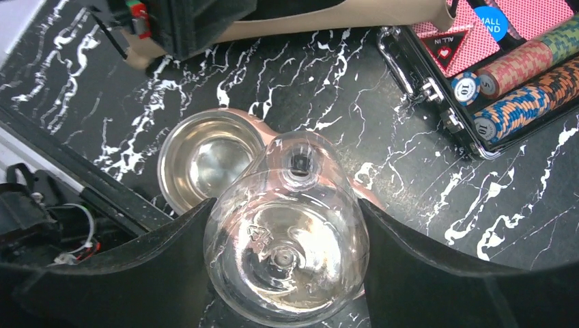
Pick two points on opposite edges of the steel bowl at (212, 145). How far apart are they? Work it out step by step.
Physical size: about 13.8 cm
Edge pixels: (163, 196), (246, 113)
Size in the image = sqrt((246 - 163)^2 + (196 - 113)^2) = 117 px
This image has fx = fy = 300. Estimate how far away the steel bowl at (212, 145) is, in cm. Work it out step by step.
Distance from the camera = focal length * physical size / size in the image = 300 * 13.8 / 117 = 35.4 cm
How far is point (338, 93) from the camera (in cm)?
38.8
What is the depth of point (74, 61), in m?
0.43
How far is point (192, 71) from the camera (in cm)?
40.9
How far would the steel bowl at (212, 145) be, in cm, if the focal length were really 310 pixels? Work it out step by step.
Distance from the camera = focal length * physical size / size in the image = 310 * 13.8 / 117 = 36.6 cm
